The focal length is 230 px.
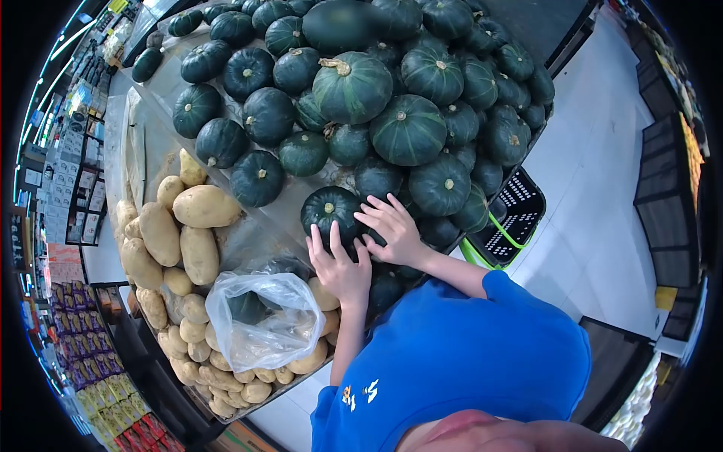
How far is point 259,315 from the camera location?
1.281ft

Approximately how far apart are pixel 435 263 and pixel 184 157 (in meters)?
0.508

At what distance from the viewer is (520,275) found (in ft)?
4.278

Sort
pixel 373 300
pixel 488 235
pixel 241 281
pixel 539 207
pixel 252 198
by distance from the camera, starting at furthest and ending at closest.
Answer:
pixel 488 235 → pixel 539 207 → pixel 373 300 → pixel 252 198 → pixel 241 281

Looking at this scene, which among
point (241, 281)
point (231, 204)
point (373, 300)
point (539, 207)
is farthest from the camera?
point (539, 207)

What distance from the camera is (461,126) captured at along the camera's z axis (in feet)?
1.102

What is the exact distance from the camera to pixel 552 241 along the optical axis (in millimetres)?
1355

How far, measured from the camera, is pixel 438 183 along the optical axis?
336 millimetres

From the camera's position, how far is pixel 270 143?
0.338 m

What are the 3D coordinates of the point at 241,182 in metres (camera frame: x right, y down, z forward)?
(-0.185, -0.052, 0.312)

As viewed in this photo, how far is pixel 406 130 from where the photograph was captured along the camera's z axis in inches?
11.16

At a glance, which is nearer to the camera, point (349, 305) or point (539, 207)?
point (349, 305)

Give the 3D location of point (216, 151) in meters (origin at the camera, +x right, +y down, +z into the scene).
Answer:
(-0.228, -0.100, 0.295)

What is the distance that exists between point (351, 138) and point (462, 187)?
190 millimetres

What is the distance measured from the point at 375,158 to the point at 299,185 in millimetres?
152

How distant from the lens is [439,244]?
0.462 metres

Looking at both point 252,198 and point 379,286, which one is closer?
point 252,198

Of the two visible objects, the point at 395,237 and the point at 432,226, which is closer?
the point at 395,237

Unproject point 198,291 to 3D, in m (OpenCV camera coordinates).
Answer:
(-0.385, 0.173, 0.415)

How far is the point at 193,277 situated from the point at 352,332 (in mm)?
325

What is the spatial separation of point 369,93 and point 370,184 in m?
0.152

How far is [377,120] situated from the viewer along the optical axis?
309 millimetres

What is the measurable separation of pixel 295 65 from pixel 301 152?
143 millimetres
